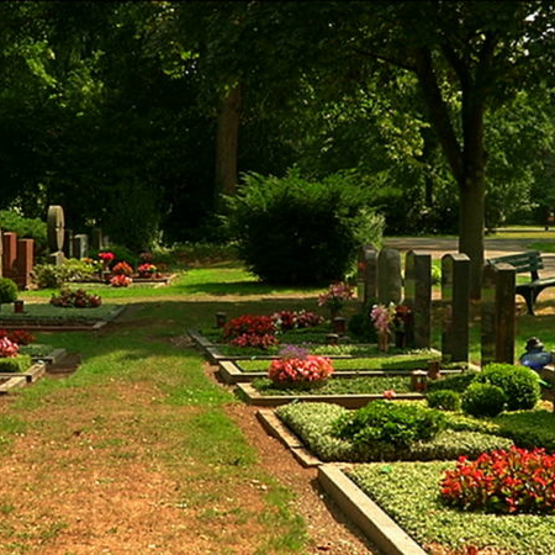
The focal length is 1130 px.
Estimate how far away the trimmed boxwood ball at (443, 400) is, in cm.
1221.9
